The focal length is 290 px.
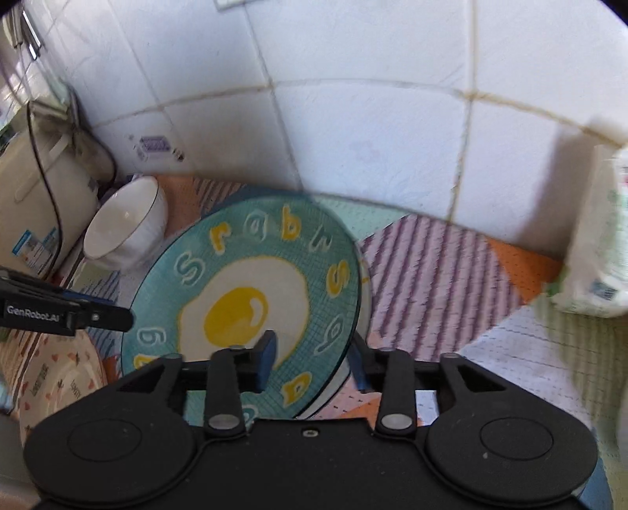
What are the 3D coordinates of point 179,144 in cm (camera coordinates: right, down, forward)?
(-15.8, -15.5, 30.8)

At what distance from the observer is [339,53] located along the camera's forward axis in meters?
0.155

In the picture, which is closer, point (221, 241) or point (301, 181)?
point (221, 241)

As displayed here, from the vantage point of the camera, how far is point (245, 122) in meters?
0.244

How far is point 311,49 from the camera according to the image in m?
0.159

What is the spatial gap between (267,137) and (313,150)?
0.153 feet

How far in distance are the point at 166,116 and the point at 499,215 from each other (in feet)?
1.160

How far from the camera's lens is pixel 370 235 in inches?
9.72

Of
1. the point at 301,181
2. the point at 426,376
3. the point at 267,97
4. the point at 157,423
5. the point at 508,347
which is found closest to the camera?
the point at 157,423

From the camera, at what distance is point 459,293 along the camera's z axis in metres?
0.204

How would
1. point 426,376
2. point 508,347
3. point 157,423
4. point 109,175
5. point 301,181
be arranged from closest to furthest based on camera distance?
point 157,423, point 426,376, point 508,347, point 301,181, point 109,175

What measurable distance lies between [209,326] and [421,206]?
20.2 cm

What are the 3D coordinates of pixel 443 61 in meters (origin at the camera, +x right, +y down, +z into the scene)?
(0.081, -0.128, 0.130)

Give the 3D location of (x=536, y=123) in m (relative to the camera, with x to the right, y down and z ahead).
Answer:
(0.147, -0.096, 0.128)

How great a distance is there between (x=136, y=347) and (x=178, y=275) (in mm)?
73

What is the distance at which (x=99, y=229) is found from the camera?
0.946 ft

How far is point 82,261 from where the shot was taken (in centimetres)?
33.9

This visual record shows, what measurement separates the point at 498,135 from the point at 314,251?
15.4cm

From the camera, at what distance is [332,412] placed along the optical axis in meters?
0.179

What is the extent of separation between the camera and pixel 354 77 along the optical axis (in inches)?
6.60

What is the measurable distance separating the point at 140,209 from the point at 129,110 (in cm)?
13.7

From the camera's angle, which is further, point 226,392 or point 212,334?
point 212,334

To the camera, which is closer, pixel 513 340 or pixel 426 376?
pixel 426 376
